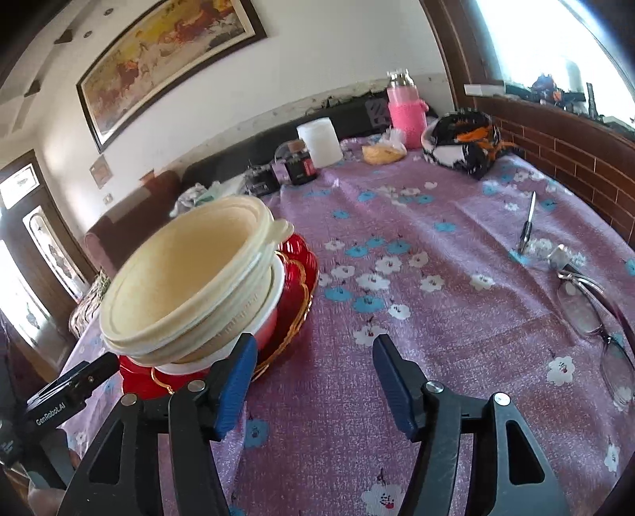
Does the dark patterned cloth seen at (464, 143) sit beyond the 6 inches mark from the camera? (yes/no)
yes
Of the two, the point at (353, 211) and the point at (278, 168), which is closest to the camera?
point at (353, 211)
I need the actual distance from the point at (328, 80) to the point at (152, 100), not the on-screen one. Answer in inches. Leave out the unit.
57.2
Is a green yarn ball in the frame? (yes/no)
no
